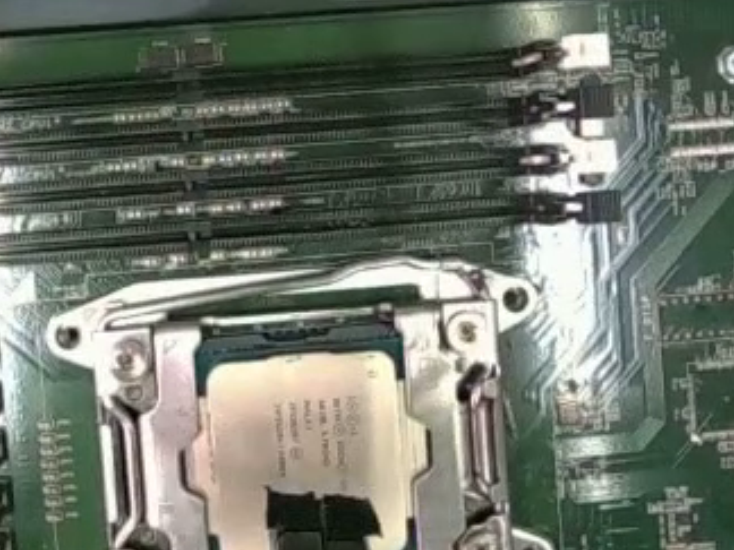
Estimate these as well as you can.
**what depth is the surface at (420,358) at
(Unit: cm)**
19.0 centimeters.

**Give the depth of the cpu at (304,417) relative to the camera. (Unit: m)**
0.187 meters, roughly.

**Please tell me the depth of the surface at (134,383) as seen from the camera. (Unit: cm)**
18.3 centimeters or so.

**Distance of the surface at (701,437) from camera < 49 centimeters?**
Yes.

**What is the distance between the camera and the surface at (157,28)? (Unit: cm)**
That's 18.0 centimeters.

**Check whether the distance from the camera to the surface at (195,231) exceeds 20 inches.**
No.

